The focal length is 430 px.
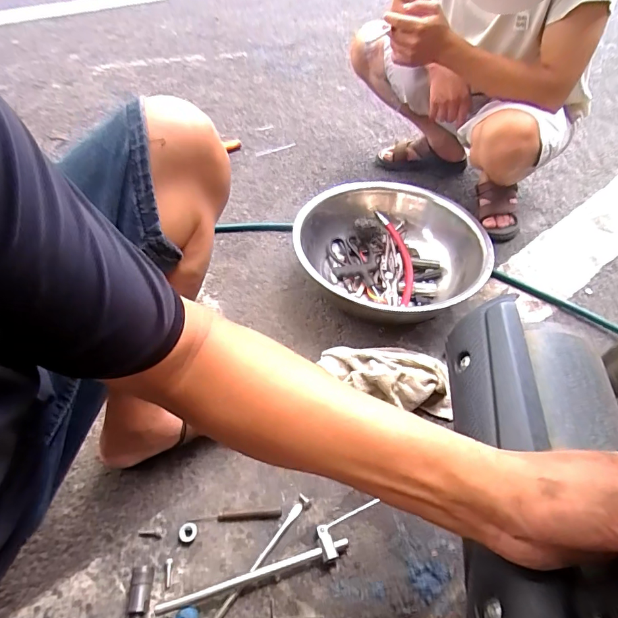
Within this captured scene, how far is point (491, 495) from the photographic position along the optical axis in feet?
0.764

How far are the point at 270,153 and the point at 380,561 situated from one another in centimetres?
106.4

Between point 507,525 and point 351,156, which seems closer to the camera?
point 507,525

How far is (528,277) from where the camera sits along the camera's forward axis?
0.930 m

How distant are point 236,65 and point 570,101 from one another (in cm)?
119.3

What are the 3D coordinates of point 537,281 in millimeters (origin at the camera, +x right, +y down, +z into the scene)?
(494, -59, 922)

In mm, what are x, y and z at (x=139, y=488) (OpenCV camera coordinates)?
(-248, 262, 624)

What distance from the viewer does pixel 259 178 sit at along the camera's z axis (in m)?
1.143

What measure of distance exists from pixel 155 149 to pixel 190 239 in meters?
0.091

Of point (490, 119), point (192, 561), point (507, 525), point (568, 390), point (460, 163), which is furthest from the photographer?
point (460, 163)

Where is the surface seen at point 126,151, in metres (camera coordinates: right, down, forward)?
(-0.156, -0.135, 0.365)

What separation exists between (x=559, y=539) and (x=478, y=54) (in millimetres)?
771

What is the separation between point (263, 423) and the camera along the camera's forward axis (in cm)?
28.7

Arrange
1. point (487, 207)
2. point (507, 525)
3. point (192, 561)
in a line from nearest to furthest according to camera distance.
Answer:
1. point (507, 525)
2. point (192, 561)
3. point (487, 207)

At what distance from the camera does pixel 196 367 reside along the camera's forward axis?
0.297 m

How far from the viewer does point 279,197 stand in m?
1.069

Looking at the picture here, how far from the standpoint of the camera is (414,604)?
53.9cm

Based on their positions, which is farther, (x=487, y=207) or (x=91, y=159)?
(x=487, y=207)

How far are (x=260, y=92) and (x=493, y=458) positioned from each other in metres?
1.554

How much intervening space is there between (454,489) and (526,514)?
37 mm

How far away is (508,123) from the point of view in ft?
2.411

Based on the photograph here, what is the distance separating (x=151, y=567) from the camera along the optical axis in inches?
21.71

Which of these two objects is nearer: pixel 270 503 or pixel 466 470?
pixel 466 470
